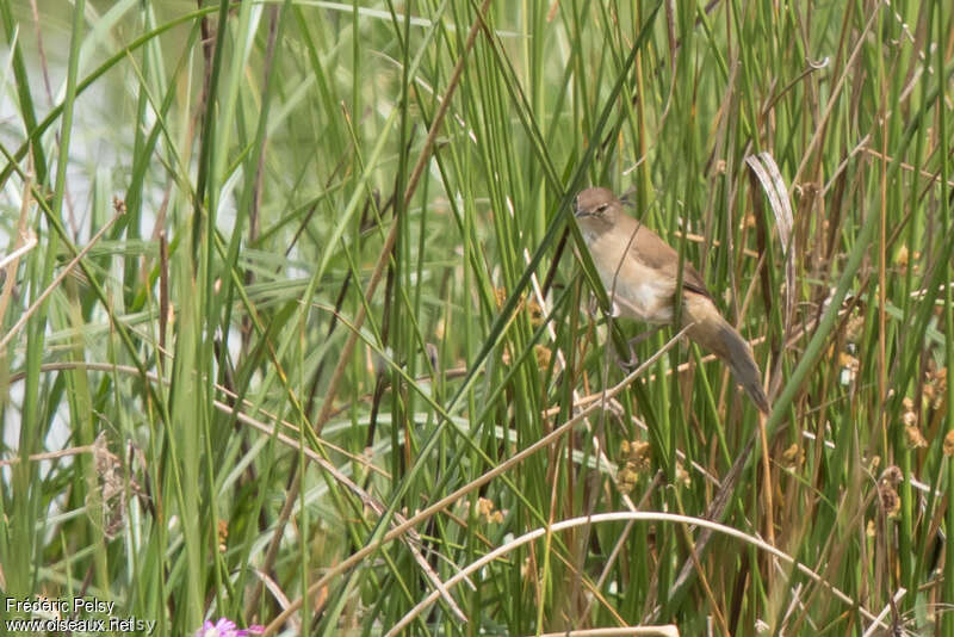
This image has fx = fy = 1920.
the small brown bird near column 656, row 284 breadth: 0.038 m
the small brown bird near column 656, row 284 measured length: 0.130 m
measured depth of the small brown bird near column 656, row 284: 0.869 m
